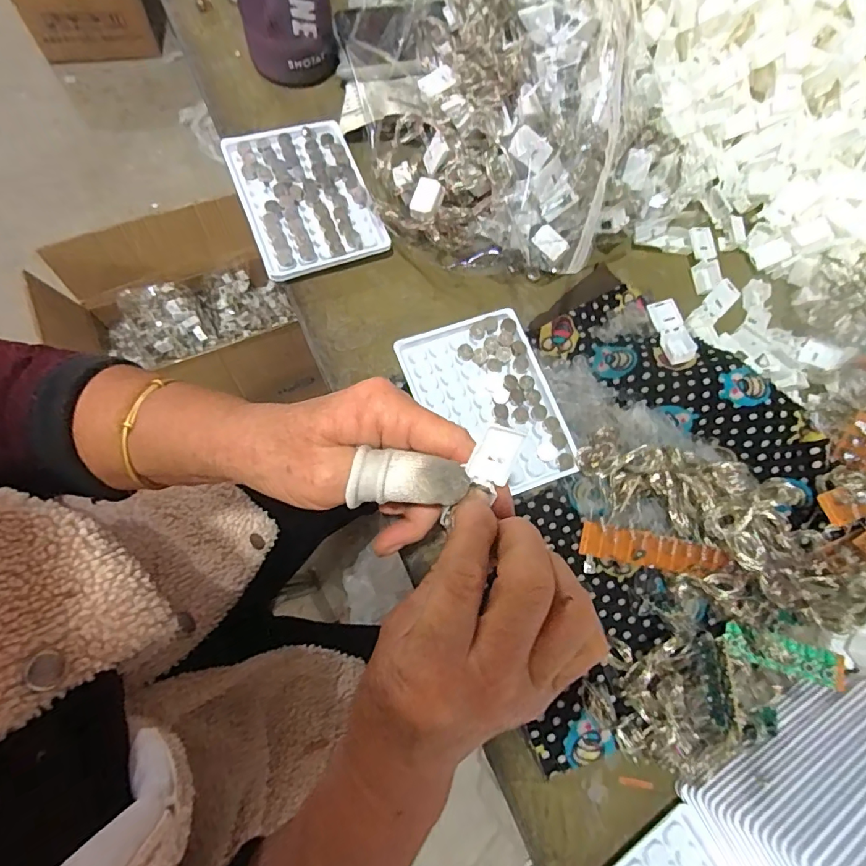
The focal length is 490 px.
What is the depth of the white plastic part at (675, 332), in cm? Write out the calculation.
Opposite edges: (656, 302), (687, 364)
Actual span ≈ 5.3 cm
Span in the image = √((687 − 656)² + (364 − 302)²) = 69 px
Distance = focal length × actual span / span in the image = 490 × 5.3 / 69 = 37.6 cm
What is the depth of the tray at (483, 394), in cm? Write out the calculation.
Opposite edges: (452, 323), (527, 491)
Actual span ≈ 13.1 cm
Span in the image = √((527 − 452)² + (491 − 323)²) = 184 px
Distance = focal length × actual span / span in the image = 490 × 13.1 / 184 = 34.9 cm
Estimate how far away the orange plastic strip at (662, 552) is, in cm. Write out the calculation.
Opposite edges: (580, 538), (727, 565)
Actual span ≈ 9.9 cm
Span in the image = √((727 − 580)² + (565 − 538)²) = 149 px
Distance = focal length × actual span / span in the image = 490 × 9.9 / 149 = 32.6 cm
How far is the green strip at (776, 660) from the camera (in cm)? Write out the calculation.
Opposite edges: (722, 636), (846, 676)
Actual span ≈ 8.1 cm
Span in the image = √((846 − 722)² + (676 − 636)²) = 130 px
Distance = focal length × actual span / span in the image = 490 × 8.1 / 130 = 30.5 cm
